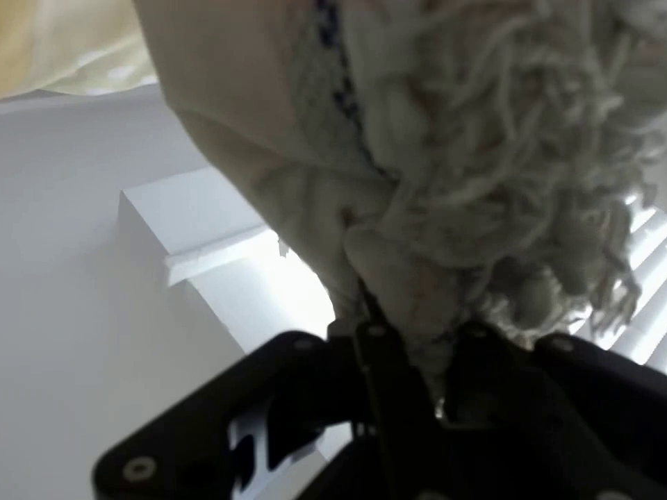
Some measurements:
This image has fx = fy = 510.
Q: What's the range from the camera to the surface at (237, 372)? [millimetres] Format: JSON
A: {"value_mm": 107}
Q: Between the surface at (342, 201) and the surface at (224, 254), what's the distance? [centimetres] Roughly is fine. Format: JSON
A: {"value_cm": 58}
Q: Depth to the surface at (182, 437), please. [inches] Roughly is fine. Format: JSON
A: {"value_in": 3}
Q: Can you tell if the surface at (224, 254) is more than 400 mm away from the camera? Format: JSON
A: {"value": true}
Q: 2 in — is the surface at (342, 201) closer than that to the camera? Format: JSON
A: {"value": false}
